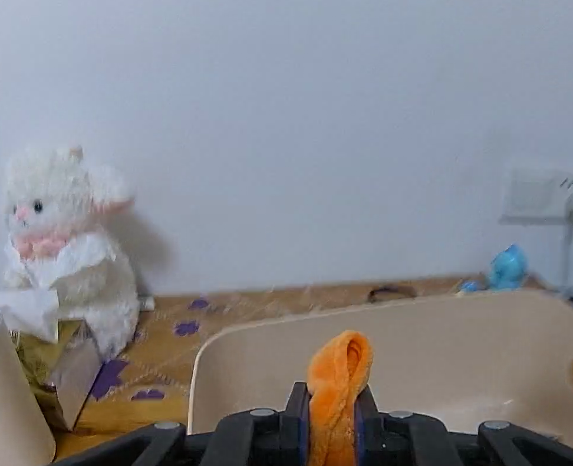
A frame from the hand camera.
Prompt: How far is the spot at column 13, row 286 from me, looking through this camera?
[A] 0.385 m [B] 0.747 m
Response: A

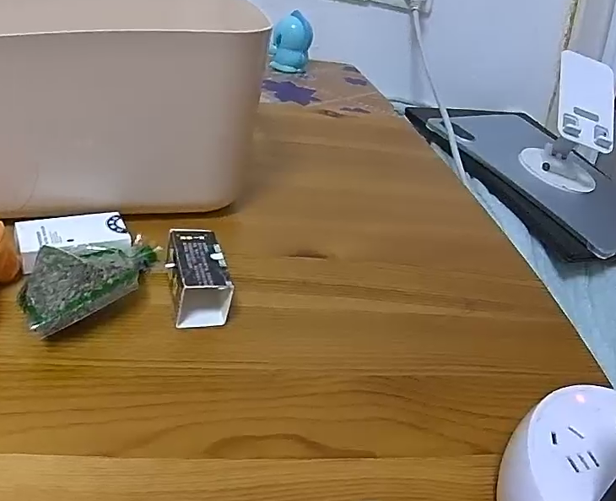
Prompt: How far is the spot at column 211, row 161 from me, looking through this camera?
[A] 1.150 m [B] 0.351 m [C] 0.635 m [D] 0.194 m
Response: B

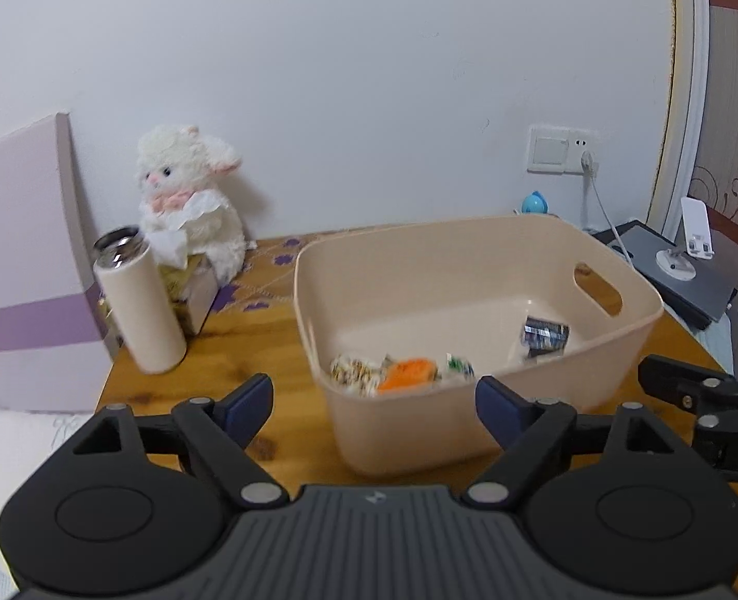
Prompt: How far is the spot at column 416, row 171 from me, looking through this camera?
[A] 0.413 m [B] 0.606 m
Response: B

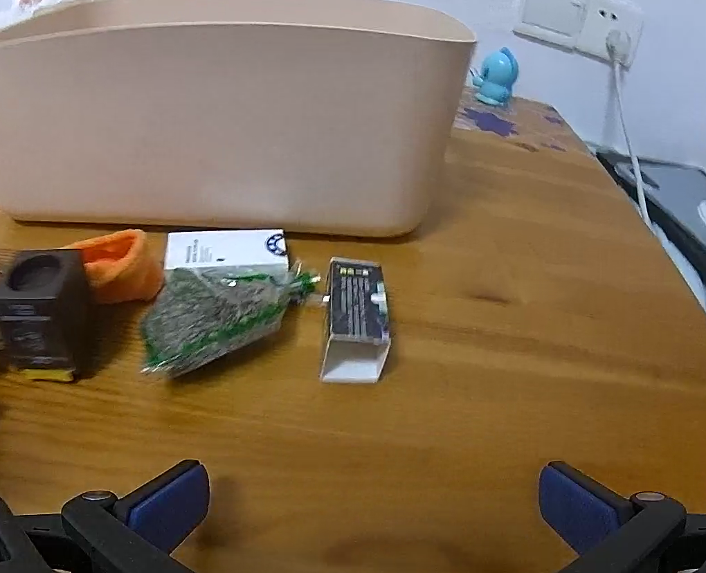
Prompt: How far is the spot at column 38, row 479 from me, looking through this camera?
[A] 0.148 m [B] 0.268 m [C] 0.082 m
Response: A

